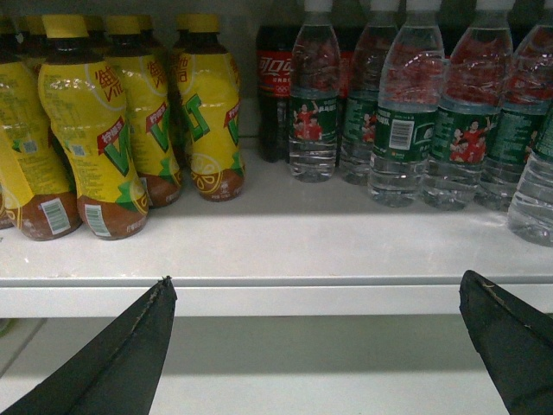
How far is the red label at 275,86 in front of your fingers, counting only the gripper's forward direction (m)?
0.420 meters.
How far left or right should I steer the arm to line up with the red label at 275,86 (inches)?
Left: 0.7 inches.
